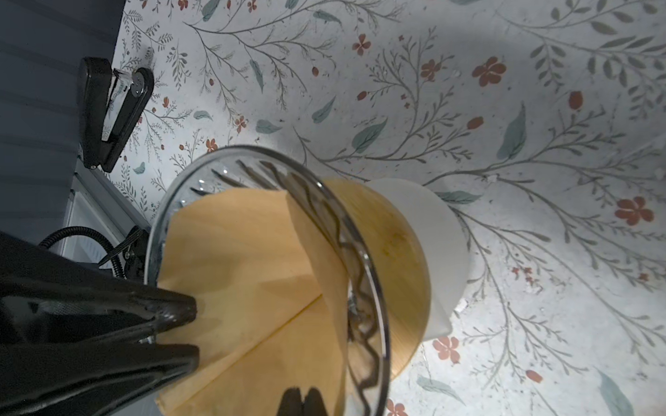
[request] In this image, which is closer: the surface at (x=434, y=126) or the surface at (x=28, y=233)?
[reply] surface at (x=434, y=126)
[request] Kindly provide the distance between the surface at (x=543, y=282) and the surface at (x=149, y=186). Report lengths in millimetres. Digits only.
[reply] 409
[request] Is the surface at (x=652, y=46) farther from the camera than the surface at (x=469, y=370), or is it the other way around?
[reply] surface at (x=469, y=370)
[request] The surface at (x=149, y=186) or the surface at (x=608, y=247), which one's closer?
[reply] surface at (x=608, y=247)
